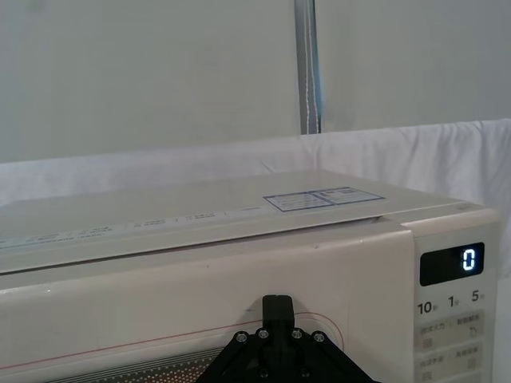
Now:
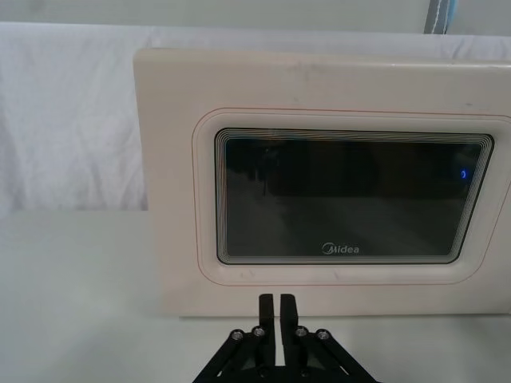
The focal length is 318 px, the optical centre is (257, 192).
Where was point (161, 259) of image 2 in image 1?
out of view
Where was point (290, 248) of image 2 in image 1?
out of view
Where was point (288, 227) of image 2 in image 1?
out of view
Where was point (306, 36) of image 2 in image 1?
[158, 156]
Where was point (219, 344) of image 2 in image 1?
out of view
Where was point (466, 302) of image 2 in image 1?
out of view
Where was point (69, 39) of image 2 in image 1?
out of view
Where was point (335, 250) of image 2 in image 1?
out of view
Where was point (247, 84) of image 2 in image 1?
out of view
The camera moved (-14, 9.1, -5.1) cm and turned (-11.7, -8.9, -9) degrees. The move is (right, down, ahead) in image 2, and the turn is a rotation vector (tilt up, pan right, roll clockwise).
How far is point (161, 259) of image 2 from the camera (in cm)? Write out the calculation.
In image 1: out of view, so can't triangulate
Estimated depth ≈ 27.9 cm
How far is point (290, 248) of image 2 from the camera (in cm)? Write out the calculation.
In image 1: out of view, so can't triangulate
Estimated depth ≈ 28.8 cm
